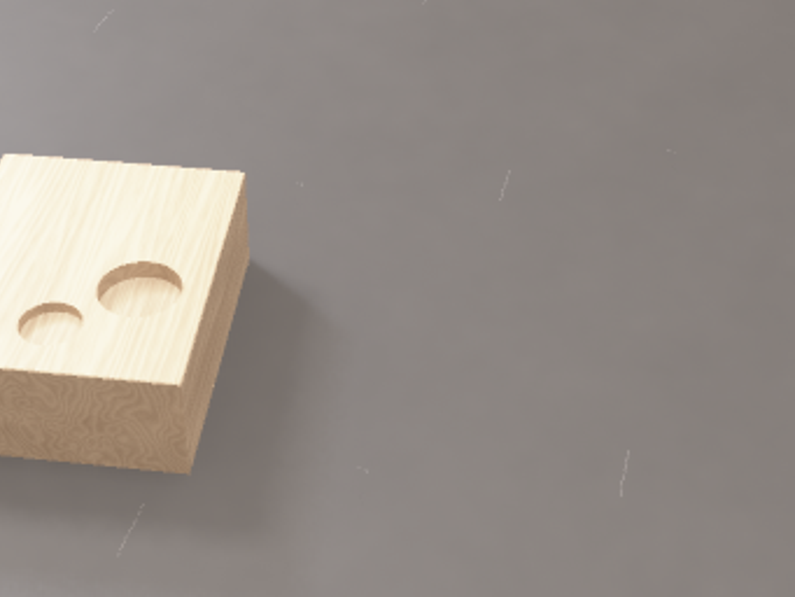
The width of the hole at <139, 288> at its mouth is 0.035 m.
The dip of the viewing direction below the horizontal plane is 41°.
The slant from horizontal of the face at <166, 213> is 0°.
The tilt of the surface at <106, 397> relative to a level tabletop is 90°.
